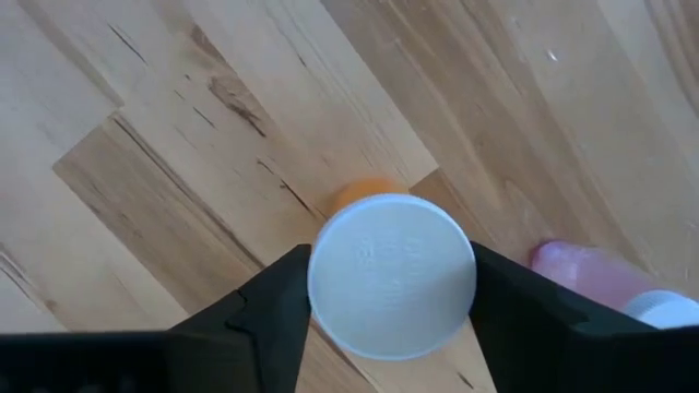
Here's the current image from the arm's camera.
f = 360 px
Which way should the end effector shift to line up with the white cap at pixel (666,310), left or right? Reply in plain English.
The white cap at pixel (666,310) lies to the gripper's right.
What's the camera's distance to the white cap at pixel (666,310)? (in millimetres) Reply in plain English.
In this image, the depth of the white cap at pixel (666,310) is roughly 106mm.
I'd like to know the vertical offset, gripper frame, from my fingers' line to the white cap at pixel (666,310). (in millimetres) Reply in plain English.
In the gripper frame, the white cap at pixel (666,310)'s up/down displacement from the approach line is 13mm down.
